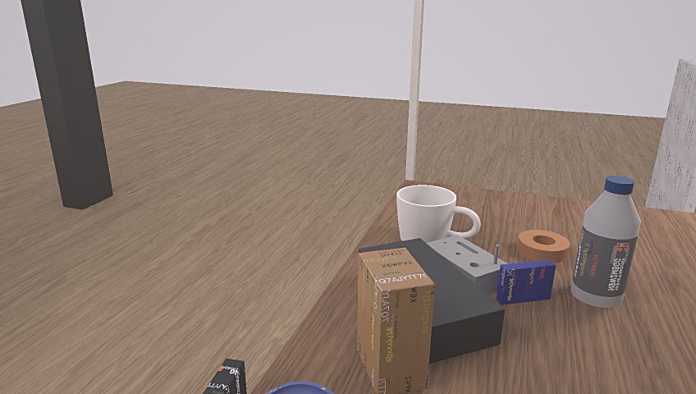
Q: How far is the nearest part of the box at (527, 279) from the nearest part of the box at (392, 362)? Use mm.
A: 149
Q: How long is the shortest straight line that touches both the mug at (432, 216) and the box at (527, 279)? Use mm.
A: 124
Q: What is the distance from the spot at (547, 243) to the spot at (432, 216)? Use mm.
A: 183
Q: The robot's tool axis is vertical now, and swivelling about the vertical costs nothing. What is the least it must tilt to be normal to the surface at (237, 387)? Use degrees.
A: 90
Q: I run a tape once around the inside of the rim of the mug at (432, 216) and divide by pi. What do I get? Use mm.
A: 83
